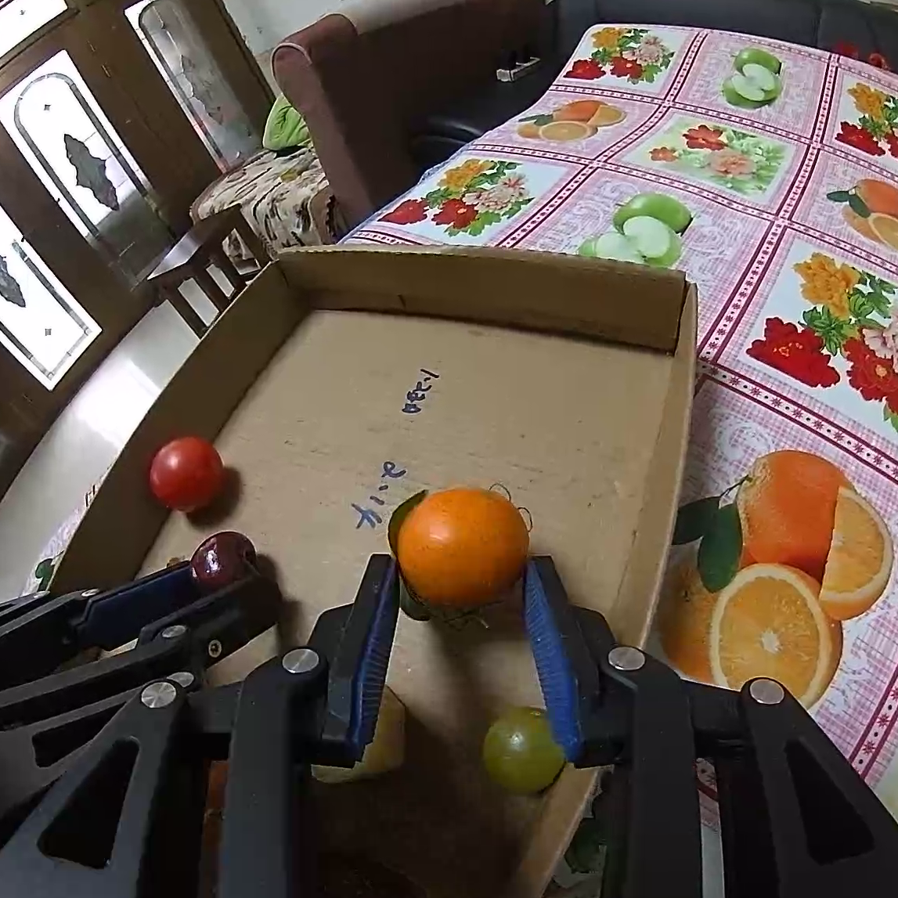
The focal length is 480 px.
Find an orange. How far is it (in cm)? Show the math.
Pixel: (463, 545)
Endpoints: (395, 559), (529, 538)
Apparent span = sqrt((529 - 395)^2 + (559 - 538)^2) = 136 px
Actual span ≈ 3.4 cm
Depth = focal length * actual span / apparent span = 480 * 3.4 / 136 = 12.0 cm
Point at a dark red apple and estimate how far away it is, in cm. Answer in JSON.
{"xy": [221, 560], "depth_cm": 14.8}
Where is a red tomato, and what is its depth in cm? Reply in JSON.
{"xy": [186, 473], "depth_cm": 17.5}
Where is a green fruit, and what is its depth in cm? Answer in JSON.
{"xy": [523, 748], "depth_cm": 10.0}
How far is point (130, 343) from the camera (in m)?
2.38
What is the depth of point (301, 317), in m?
0.25
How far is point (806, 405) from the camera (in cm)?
14.6
